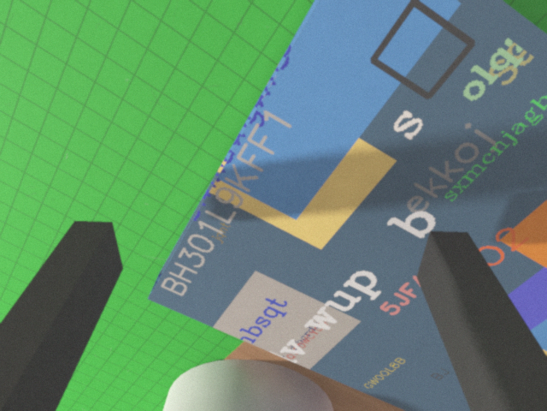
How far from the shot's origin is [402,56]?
0.118 m

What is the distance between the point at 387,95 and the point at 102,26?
0.320 feet

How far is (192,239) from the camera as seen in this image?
0.161 meters

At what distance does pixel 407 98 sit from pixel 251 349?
0.157 meters

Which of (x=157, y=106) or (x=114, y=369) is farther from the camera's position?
(x=114, y=369)

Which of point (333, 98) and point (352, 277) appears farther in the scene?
point (352, 277)

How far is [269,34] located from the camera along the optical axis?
13.5 centimetres

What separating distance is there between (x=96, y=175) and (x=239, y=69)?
7.7cm

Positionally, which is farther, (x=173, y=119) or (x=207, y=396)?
(x=207, y=396)

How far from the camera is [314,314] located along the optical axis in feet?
0.587

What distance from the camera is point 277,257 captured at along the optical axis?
16.3cm

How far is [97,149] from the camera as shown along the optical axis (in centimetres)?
16.3

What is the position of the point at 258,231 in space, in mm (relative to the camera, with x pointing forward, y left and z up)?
(156, 6, -10)

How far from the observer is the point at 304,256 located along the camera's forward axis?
0.161 metres

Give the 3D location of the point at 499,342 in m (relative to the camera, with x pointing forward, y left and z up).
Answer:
(0.095, -0.053, -0.032)

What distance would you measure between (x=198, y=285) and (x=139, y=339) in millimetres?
78

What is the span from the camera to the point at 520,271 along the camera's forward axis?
6.21 inches

